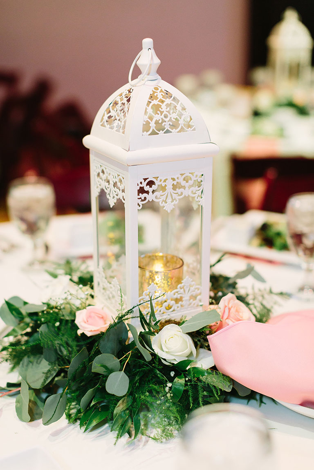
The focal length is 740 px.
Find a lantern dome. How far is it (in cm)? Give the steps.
Location: (148, 120)
Edges: (99, 109), (216, 145)
Size in pixels = √((216 - 99)² + (145 - 109)²) = 122 px
Physical size ≈ 15.3 cm
Distance from the camera = focal length · physical size / size in pixels = 740 · 15.3 / 122 = 92.8 cm
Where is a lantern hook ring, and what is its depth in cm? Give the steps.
Location: (142, 74)
Edges: (131, 84), (151, 49)
Size in pixels = √((151 - 131)² + (84 - 49)²) = 40 px
Physical size ≈ 5.1 cm
Distance from the camera = focal length · physical size / size in pixels = 740 · 5.1 / 40 = 94.3 cm
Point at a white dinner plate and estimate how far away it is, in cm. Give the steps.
Location: (243, 233)
Edges: (212, 225), (296, 255)
Size in pixels = √((296 - 212)² + (255 - 225)²) = 89 px
Physical size ≈ 17.7 cm
Distance from the camera = focal length · physical size / size in pixels = 740 · 17.7 / 89 = 147.2 cm
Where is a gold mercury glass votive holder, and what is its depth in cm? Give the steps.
Location: (159, 271)
Edges: (138, 274), (182, 269)
Size in pixels = √((182 - 138)² + (274 - 269)²) = 44 px
Physical size ≈ 5.9 cm
Distance from the camera = focal length · physical size / size in pixels = 740 · 5.9 / 44 = 99.2 cm
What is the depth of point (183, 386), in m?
0.851
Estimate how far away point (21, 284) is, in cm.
127.2
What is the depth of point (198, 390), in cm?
85.9
